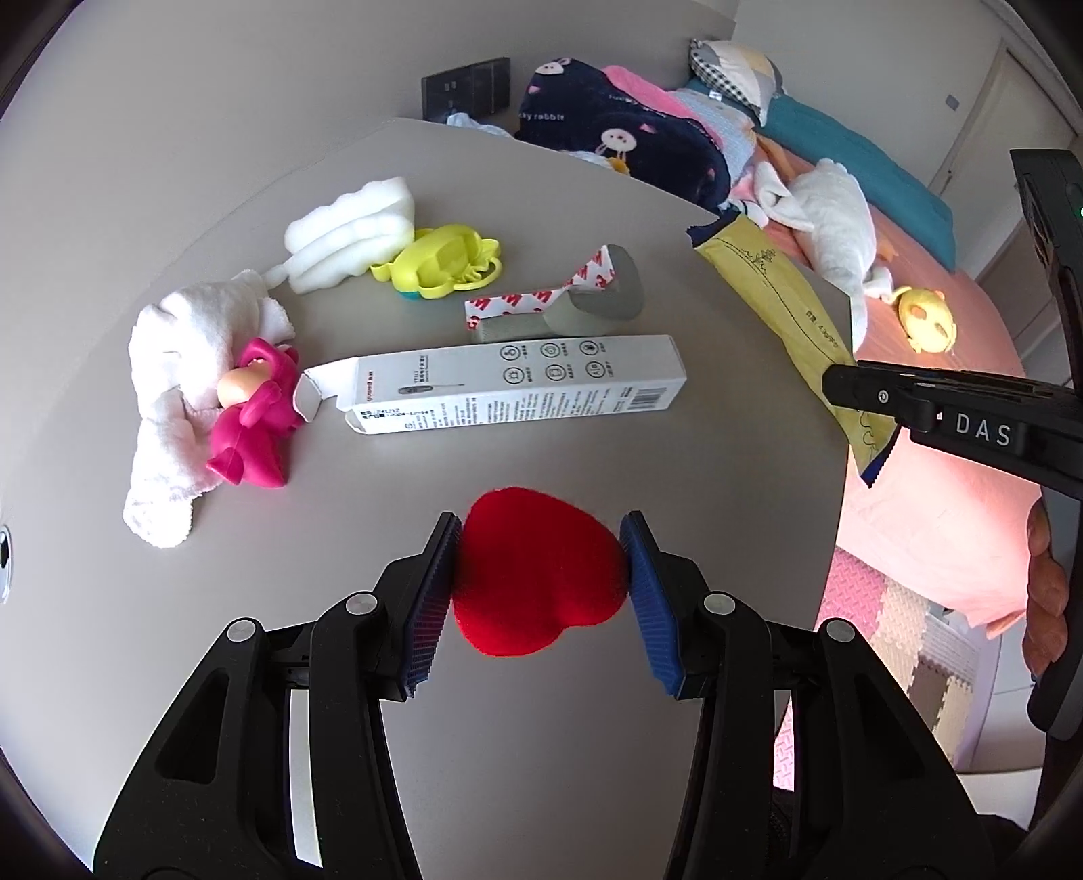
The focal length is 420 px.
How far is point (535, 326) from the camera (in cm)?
17.5
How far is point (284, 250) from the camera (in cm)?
22.9
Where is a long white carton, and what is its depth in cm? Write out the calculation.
Position in the image: (494, 383)
Edge pixels: (486, 345), (492, 423)
Span in pixels = sqrt((492 - 486)**2 + (423 - 345)**2) = 78 px
True span ~ 3.3 cm
Depth = focal length * true span / span in pixels = 420 * 3.3 / 78 = 17.8 cm
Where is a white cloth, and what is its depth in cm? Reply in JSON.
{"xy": [223, 316], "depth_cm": 14.2}
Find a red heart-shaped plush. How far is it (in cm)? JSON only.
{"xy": [539, 566], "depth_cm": 9.9}
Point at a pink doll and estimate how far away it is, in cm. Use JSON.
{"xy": [257, 417], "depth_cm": 13.9}
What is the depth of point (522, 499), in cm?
11.0
